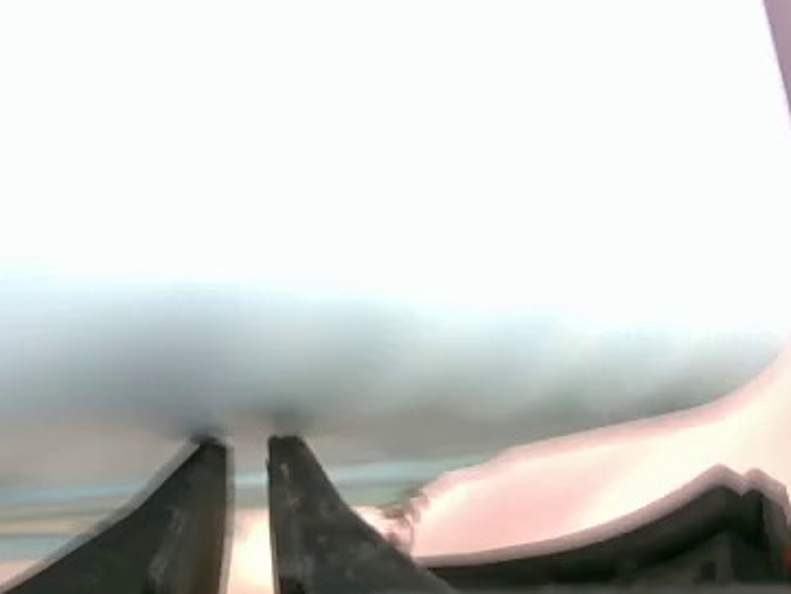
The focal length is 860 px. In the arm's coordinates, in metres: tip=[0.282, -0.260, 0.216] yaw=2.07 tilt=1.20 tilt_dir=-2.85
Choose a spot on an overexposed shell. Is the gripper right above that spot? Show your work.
Overexposed shell: pixel (228, 343)
Going straight down, the gripper lands at: (237, 436)
Error right in the picture: about -0.013 m
Error up in the picture: about 0.009 m
Picture right, in the arm's axes = (cos(yaw), sin(yaw)) = (cos(2.07), sin(2.07)) = (-0.479, 0.878)
Picture up, in the arm's axes = (-sin(yaw), cos(yaw)) = (-0.878, -0.479)
Move = error right * picture right + error up * picture up = -0.013 * (-0.479, 0.878) + 0.009 * (-0.878, -0.479) = (-0.002, -0.016) m
New position = tip + move = (0.282, -0.260) + (-0.002, -0.016) = (0.280, -0.276) m
Length of the move = sqrt((-0.002)^2 + (-0.016)^2) = 0.016 m
Lined up (within 0.02 m)? 0.016 < 0.02, so yes
